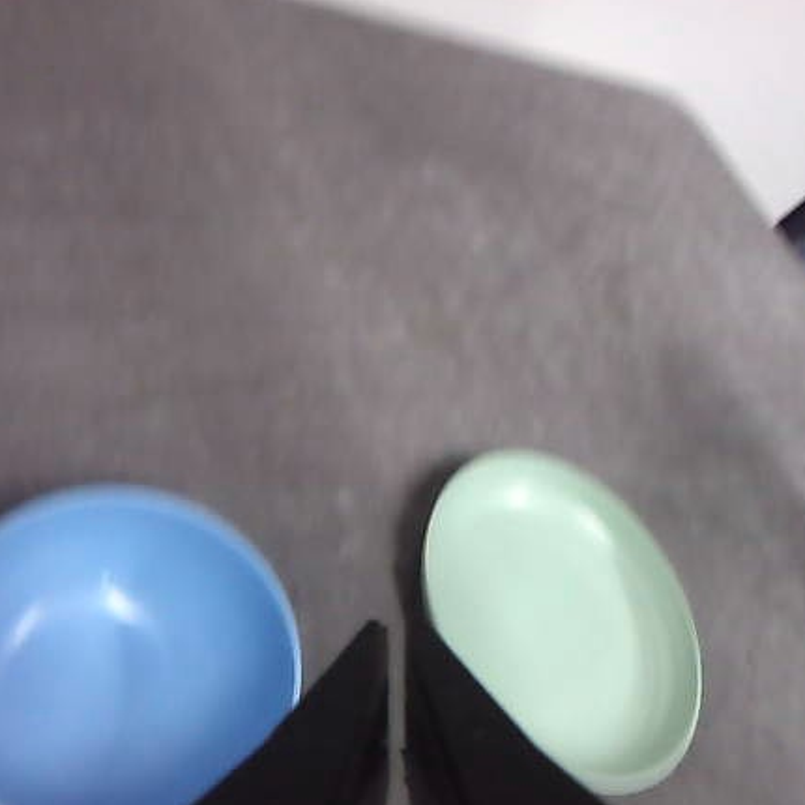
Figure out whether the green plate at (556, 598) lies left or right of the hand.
right
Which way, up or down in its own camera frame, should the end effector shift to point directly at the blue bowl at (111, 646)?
down
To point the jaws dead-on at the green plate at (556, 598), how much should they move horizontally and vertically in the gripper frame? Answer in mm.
right 96 mm; down 201 mm
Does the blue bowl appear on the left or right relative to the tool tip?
left
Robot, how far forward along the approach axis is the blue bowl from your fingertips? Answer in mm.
approx. 204 mm
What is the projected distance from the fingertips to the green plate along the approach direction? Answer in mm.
approx. 349 mm
